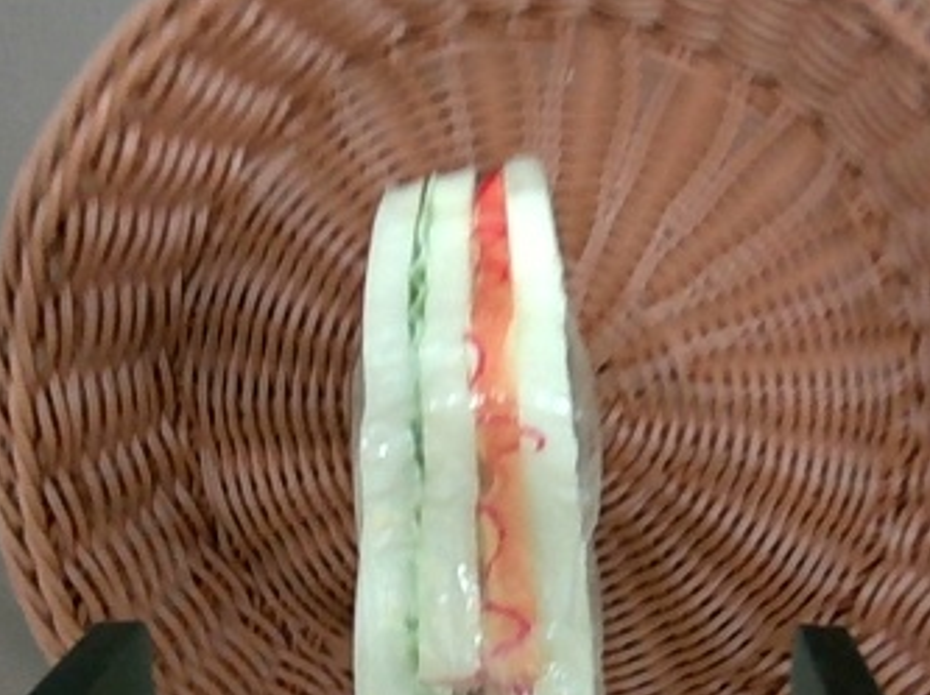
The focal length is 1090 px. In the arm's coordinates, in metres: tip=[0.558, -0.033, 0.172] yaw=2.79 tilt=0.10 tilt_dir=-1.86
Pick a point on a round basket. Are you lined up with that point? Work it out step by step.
Round basket: at (842, 302)
Where the gripper would land: (502, 528)
Offset right in the picture: about 0.094 m
Offset up in the picture: about 0.039 m
Picture right, in the arm's axes = (cos(yaw), sin(yaw)) = (cos(2.79), sin(2.79)) = (-0.939, 0.344)
Picture up, in the arm's axes = (-sin(yaw), cos(yaw)) = (-0.344, -0.939)
Move = offset right * picture right + offset up * picture up = 0.094 * (-0.939, 0.344) + 0.039 * (-0.344, -0.939) = (-0.102, -0.004) m
Goal = tip + move = (0.558, -0.033) + (-0.102, -0.004) = (0.456, -0.037) m
Length of the move = sqrt((-0.102)^2 + (-0.004)^2) = 0.102 m
Lined up (within 0.02 m)? 0.102 >= 0.02, so no
